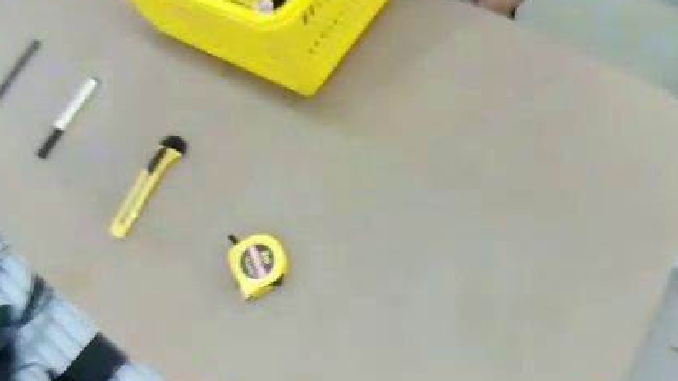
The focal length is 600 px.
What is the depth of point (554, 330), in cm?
58.9
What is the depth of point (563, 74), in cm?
69.1
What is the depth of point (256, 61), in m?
0.667
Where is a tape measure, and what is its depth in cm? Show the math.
Position in the image: (256, 266)
Edges: (249, 235), (268, 291)
Apparent size = √((268 - 249)² + (291 - 235)²) = 59 px
True size ≈ 6.4 cm
Distance from the camera = focal length · true size / apparent size = 600 · 6.4 / 59 = 65.1 cm
